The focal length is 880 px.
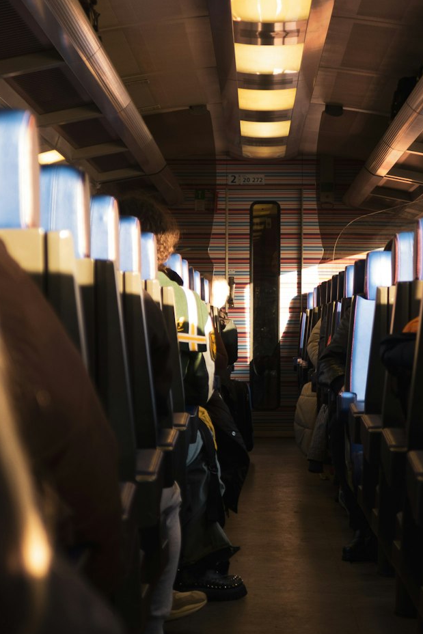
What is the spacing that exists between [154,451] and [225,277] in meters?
9.48

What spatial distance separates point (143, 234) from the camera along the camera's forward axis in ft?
12.1

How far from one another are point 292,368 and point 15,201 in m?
10.3

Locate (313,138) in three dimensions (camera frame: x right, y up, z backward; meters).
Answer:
(1.33, 2.34, -11.37)

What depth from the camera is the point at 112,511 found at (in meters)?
1.39

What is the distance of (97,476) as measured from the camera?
132cm

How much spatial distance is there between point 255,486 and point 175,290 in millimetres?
3252

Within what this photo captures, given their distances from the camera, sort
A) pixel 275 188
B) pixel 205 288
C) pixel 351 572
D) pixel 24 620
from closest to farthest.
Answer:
1. pixel 24 620
2. pixel 351 572
3. pixel 205 288
4. pixel 275 188

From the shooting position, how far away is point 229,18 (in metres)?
6.20

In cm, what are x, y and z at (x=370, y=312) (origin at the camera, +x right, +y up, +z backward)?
(84, 2, -461)

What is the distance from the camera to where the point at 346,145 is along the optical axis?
11.6m

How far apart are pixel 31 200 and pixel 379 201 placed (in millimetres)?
10621

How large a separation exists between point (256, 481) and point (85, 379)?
20.5 feet

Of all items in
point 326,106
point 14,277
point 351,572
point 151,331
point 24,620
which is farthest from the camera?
point 326,106

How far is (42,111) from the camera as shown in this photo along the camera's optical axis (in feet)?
23.2

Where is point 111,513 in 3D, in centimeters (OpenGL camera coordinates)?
(-16, -30, -138)

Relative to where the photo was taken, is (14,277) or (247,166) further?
(247,166)

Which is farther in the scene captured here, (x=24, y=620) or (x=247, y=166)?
(x=247, y=166)

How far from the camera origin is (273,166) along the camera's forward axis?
12.1 meters

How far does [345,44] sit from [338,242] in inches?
185

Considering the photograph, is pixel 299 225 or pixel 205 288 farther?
pixel 299 225

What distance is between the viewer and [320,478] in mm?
7430

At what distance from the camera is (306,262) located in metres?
12.1
